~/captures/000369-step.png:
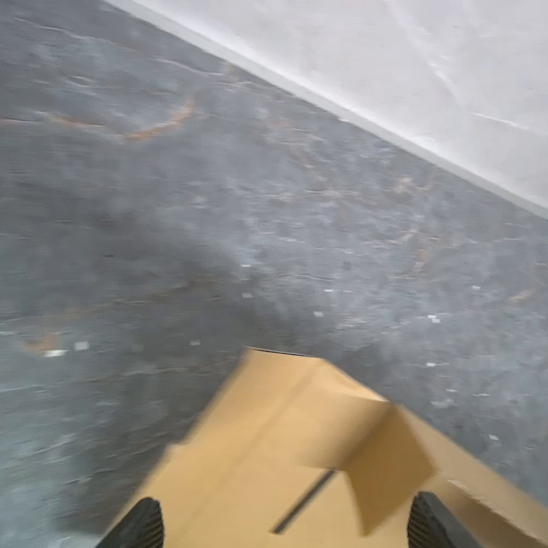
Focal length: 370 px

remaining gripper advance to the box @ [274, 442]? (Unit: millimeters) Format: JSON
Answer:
{"result_mm": 87}
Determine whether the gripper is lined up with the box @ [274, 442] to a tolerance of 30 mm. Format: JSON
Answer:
{"result": false}
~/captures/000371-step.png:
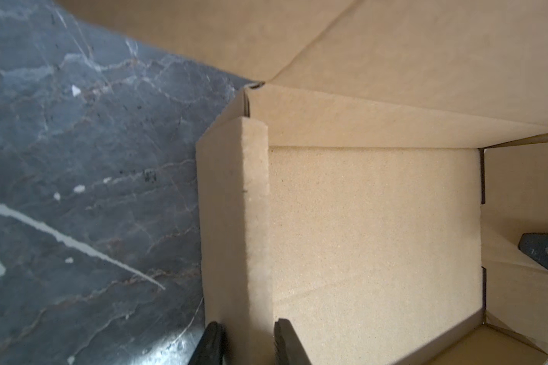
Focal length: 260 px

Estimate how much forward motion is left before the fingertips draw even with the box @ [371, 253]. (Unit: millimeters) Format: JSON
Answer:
{"result_mm": 71}
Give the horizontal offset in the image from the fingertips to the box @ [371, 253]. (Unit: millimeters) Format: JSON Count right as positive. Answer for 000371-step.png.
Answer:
{"right_mm": 82}
